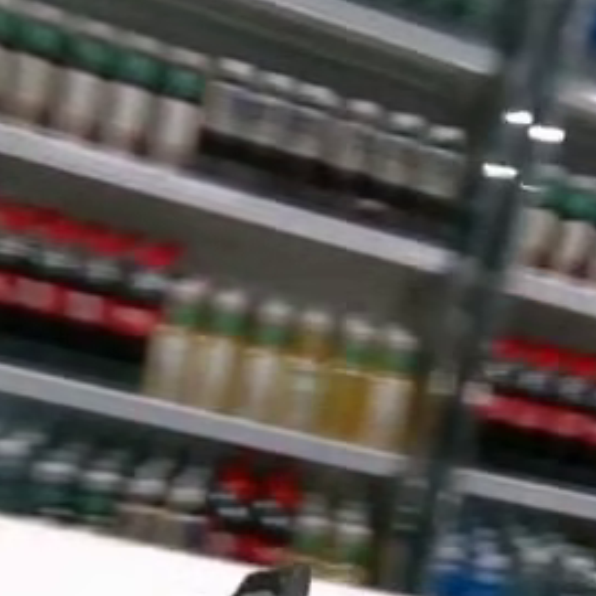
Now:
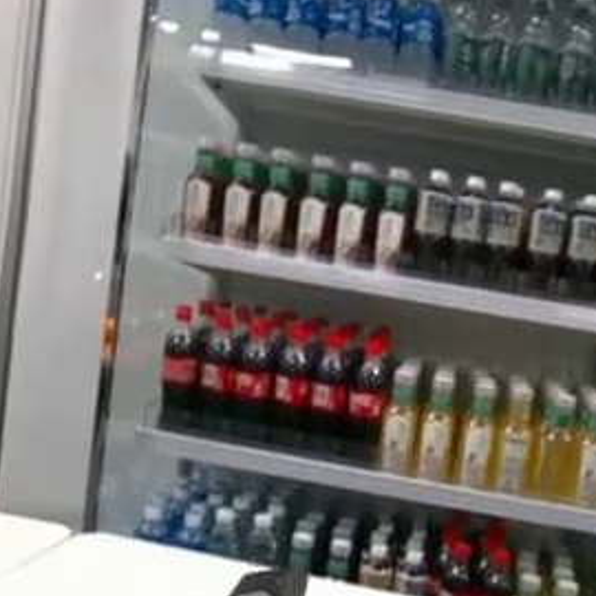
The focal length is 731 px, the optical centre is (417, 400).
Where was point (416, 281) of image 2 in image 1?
[203, 185]
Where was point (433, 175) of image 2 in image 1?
[228, 64]
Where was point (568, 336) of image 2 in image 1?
[373, 266]
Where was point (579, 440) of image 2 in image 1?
[377, 377]
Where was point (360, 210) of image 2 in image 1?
[138, 93]
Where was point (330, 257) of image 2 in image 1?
[98, 144]
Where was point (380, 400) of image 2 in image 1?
[153, 318]
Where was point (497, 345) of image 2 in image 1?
[301, 272]
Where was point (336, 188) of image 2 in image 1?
[108, 62]
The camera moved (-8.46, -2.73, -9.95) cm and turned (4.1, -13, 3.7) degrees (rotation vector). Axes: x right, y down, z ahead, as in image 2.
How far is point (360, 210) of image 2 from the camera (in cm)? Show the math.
In image 1: (138, 93)
Lens distortion: small
Corrected for the turn = (138, 93) rotated by (-4.1, 13, -3.7) degrees = (305, 181)
Shift in x = 305 - 360 = -55 px
Pixels from centre = 305 - 417 = -112 px
Depth = (focal length · move right - pixels from centre · move ahead) / shift = (731 · (-8.46) - (-112) · (-9.95)) / (-55) = (-6184.26 - 1114.4) / (-55) = -7298.66 / (-55) = 132.7 cm
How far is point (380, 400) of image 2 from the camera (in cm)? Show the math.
In image 1: (153, 318)
Lens distortion: small
Corrected for the turn = (153, 318) rotated by (-4.1, 13, -3.7) degrees = (327, 385)
Shift in x = 327 - 380 = -53 px
Pixels from centre = 327 - 417 = -90 px
Depth = (focal length · move right - pixels from centre · move ahead) / shift = (731 · (-8.46) - (-90) · (-9.95)) / (-53) = (-6184.26 - 895.5) / (-53) = -7079.76 / (-53) = 133.6 cm
